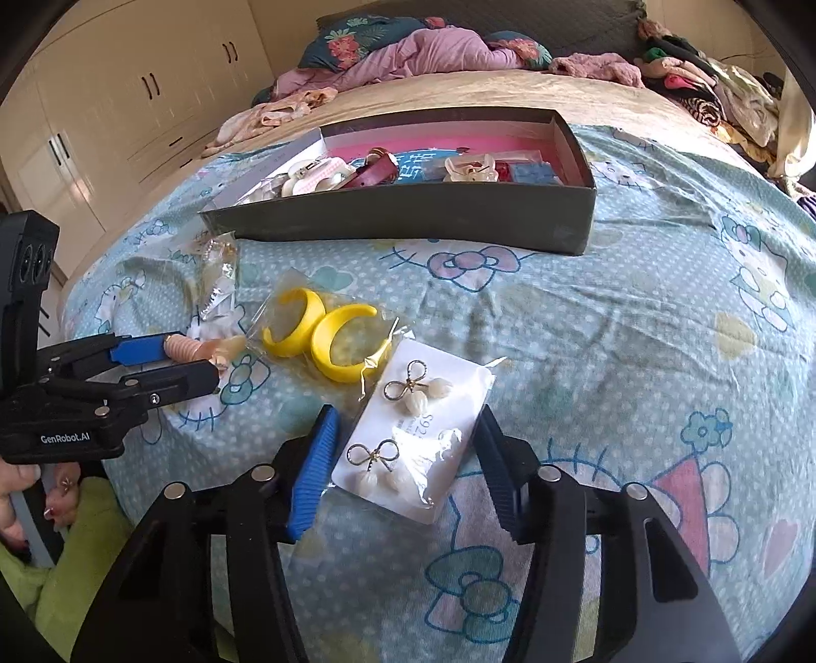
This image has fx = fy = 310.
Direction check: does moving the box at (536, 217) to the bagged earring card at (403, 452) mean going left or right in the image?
Left

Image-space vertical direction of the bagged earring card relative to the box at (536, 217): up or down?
Down

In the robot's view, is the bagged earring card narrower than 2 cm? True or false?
False

